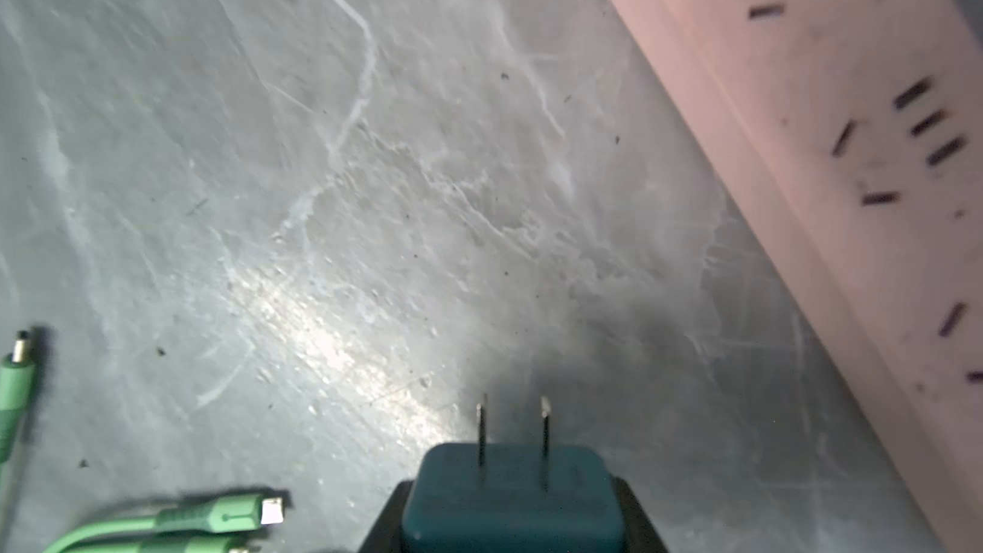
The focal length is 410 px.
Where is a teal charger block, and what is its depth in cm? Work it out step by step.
Position in the image: (514, 532)
Edges: (403, 543), (624, 543)
Apparent size = 624 - 403 = 221 px
Physical size ≈ 3.9 cm
Depth = focal length * physical size / apparent size = 410 * 3.9 / 221 = 7.2 cm
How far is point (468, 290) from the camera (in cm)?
12.0
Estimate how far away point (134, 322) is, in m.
0.13
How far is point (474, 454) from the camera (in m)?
0.09
